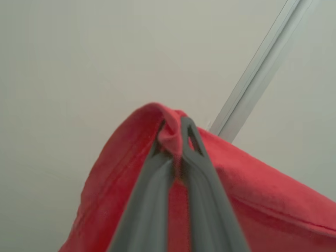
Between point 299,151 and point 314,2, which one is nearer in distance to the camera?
point 314,2

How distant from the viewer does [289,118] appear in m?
0.502

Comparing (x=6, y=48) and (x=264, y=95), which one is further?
(x=264, y=95)

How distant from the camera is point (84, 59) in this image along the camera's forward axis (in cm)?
36.4

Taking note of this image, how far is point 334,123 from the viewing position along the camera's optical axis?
1.778ft

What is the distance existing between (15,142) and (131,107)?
0.672 feet

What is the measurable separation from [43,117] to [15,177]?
4.87 inches

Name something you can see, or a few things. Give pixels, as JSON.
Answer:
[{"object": "garment", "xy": [287, 216]}]

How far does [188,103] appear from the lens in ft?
1.410

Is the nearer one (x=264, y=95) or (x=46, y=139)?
(x=46, y=139)

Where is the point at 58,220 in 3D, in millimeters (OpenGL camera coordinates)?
(-215, -185, -443)

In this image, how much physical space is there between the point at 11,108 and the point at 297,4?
0.588 m

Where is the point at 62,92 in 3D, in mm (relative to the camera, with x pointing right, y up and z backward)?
(-181, 58, -371)

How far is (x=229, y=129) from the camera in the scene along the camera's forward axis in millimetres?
472

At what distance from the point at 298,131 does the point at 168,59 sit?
380mm

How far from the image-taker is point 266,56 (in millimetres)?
443

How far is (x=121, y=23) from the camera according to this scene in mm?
358

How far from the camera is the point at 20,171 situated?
0.397 metres
